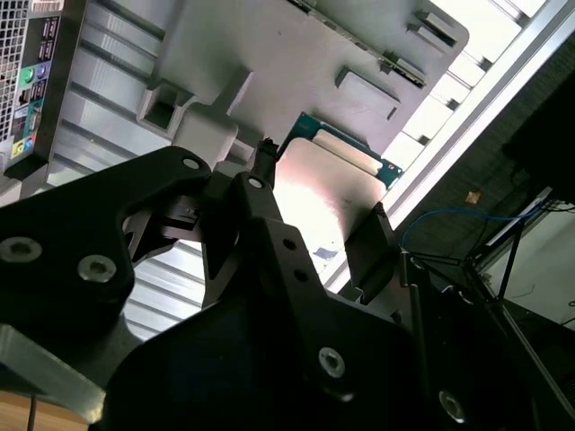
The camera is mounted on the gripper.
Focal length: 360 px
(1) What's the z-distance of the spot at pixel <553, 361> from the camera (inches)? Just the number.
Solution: 62.9
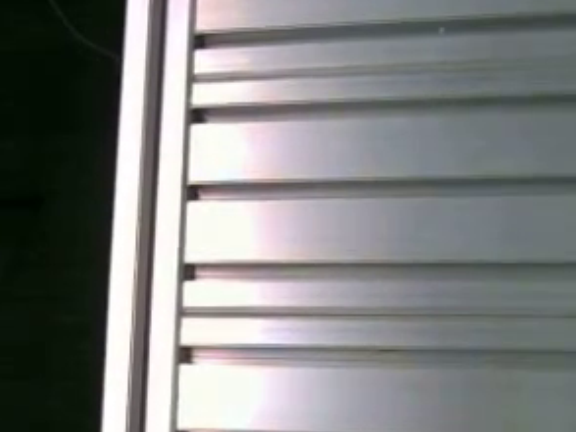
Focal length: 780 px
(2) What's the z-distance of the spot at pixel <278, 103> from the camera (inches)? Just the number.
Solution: 14.6
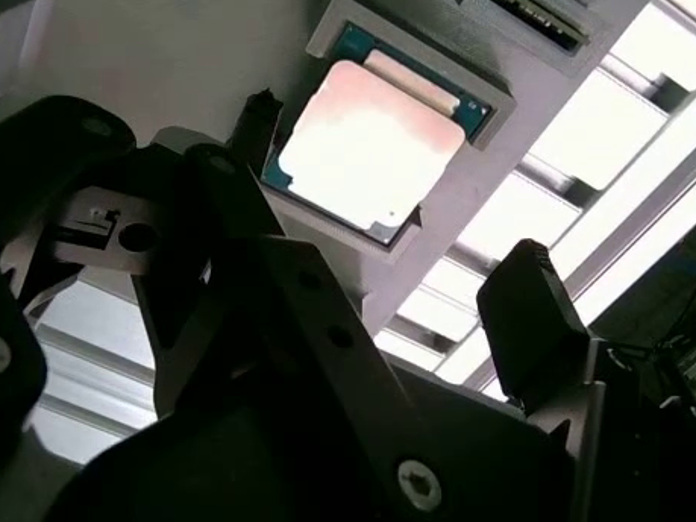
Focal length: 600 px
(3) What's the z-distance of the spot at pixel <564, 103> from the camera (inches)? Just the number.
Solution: 6.8
